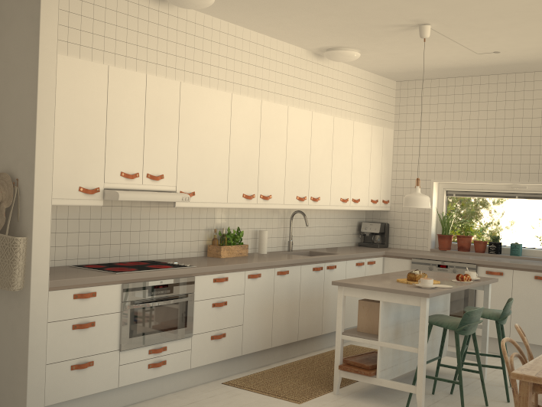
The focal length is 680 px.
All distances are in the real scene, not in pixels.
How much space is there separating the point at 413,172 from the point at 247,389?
3.71 m

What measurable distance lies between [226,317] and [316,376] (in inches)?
36.1

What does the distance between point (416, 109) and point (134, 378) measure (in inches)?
186

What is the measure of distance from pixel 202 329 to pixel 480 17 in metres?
3.16

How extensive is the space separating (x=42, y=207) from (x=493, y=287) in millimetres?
4557

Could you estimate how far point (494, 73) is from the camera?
23.7 ft

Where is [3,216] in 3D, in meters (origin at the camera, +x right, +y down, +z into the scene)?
(-1.55, 0.07, 3.95)

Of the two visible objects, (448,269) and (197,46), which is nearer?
(197,46)

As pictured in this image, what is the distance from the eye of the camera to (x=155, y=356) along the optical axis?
4.79 metres

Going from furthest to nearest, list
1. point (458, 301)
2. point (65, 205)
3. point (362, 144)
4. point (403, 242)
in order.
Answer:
point (403, 242)
point (362, 144)
point (458, 301)
point (65, 205)

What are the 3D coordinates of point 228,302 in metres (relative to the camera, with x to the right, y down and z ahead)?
(-0.33, 0.79, 5.40)

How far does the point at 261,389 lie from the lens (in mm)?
5152

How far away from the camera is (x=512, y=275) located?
260 inches

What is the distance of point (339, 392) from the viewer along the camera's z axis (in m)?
5.21

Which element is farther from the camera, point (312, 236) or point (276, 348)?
point (312, 236)

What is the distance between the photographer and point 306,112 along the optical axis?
258 inches

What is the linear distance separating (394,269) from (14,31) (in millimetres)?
4718

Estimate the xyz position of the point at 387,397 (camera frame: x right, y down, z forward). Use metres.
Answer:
(0.88, 1.47, 5.11)

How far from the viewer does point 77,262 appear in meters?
4.91

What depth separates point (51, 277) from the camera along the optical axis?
4.19m

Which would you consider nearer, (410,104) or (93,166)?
(93,166)

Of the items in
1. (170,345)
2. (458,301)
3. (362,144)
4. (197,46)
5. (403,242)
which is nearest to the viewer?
(170,345)

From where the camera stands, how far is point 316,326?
6.44 m
